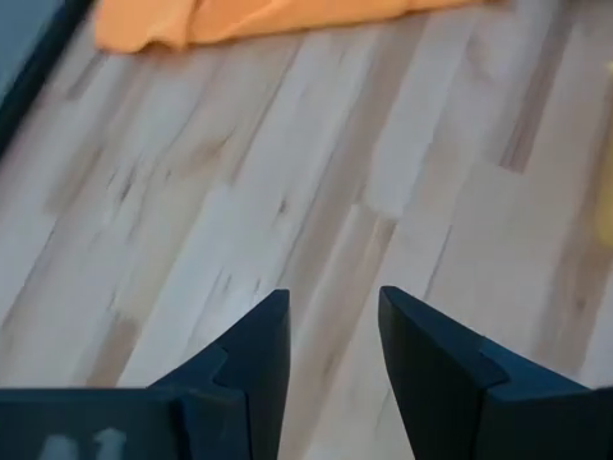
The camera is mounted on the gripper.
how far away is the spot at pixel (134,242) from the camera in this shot 38.9 cm.
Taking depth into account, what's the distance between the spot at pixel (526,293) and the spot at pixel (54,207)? 44.7 cm.
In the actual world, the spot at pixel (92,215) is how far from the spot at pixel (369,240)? 26.9 cm.
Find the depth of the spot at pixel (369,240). 37.2 cm.
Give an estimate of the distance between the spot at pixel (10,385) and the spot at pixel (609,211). 54.3 cm.
